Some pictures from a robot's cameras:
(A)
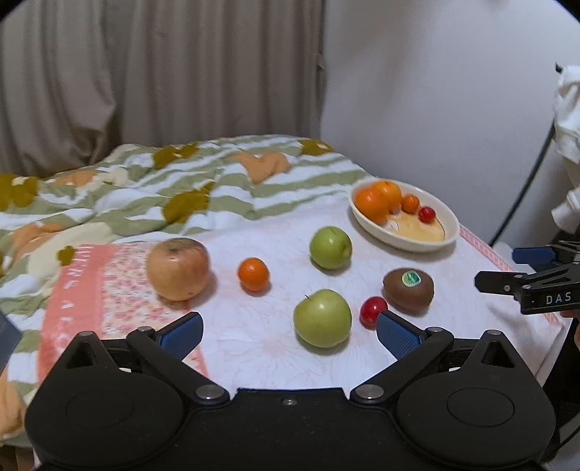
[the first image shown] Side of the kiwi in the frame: right.
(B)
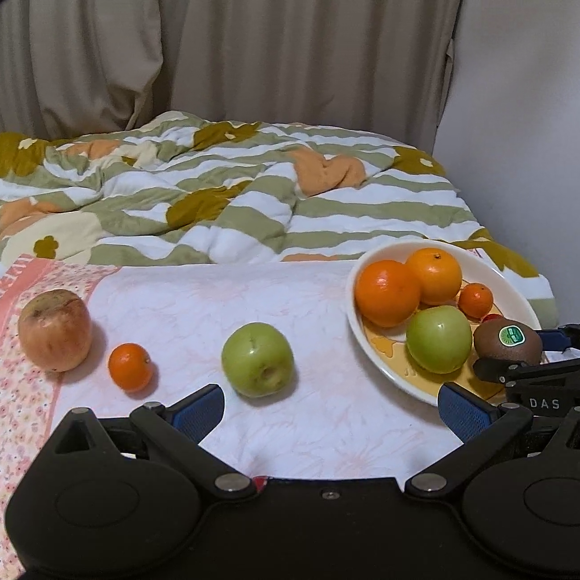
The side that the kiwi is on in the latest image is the right.
